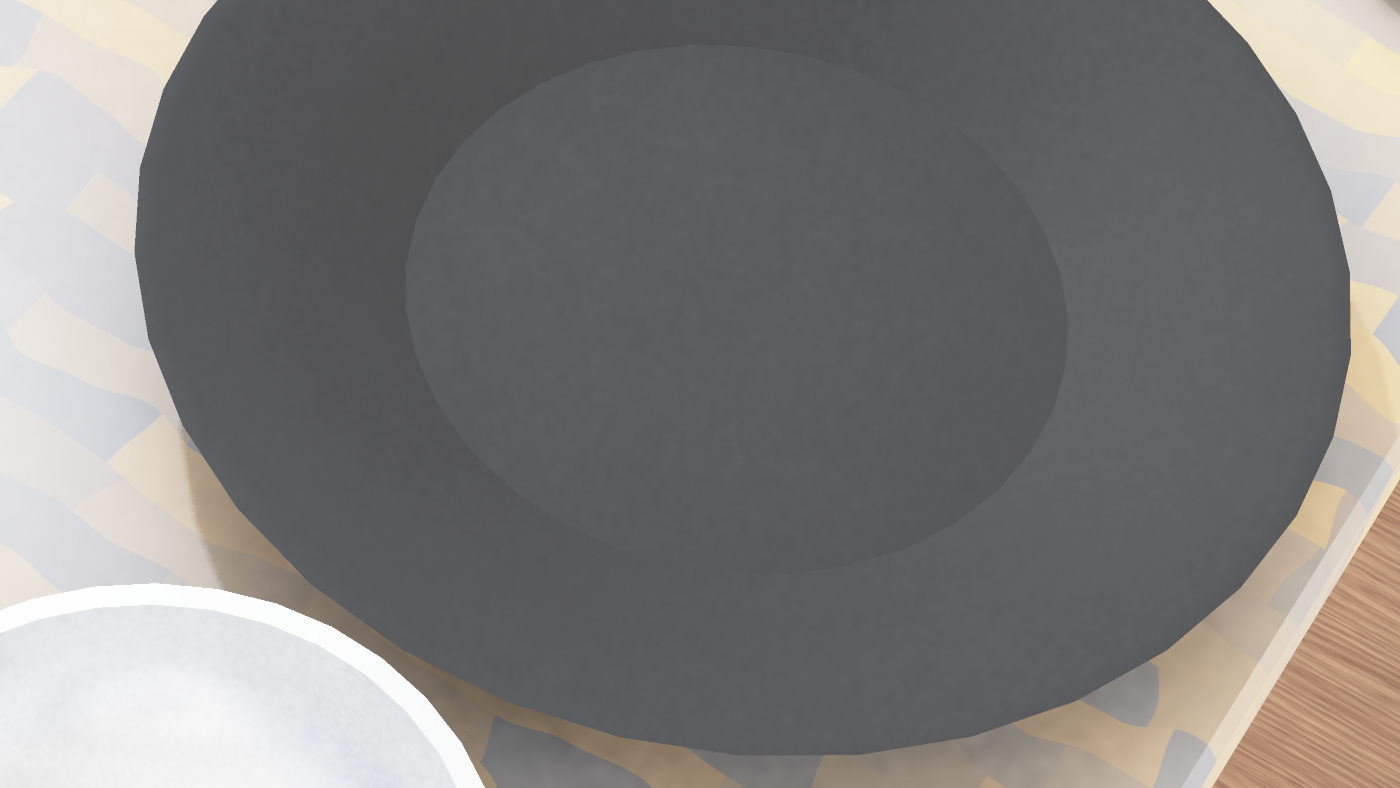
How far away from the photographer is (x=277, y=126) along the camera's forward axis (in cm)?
42.7

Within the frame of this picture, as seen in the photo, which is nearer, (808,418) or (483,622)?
(483,622)

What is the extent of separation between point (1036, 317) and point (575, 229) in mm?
67

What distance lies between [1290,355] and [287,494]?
5.44 inches

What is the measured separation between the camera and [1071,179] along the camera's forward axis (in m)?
0.445

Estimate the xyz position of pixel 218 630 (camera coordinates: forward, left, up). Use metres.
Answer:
(0.371, 0.059, -0.029)

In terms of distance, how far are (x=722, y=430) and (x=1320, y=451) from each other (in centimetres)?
8.1

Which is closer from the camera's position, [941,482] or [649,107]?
[941,482]

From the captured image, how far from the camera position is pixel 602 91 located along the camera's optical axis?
1.477 ft

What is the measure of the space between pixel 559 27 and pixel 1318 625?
2.936ft

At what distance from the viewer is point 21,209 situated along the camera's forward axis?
1.416 feet

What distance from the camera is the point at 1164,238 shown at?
0.435 meters

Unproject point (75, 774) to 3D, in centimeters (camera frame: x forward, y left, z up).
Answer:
(37.4, 7.7, -4.7)

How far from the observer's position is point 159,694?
0.375 metres

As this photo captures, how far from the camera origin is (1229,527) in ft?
1.302

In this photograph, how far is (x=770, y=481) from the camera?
0.412 metres

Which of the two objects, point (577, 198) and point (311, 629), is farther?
point (577, 198)
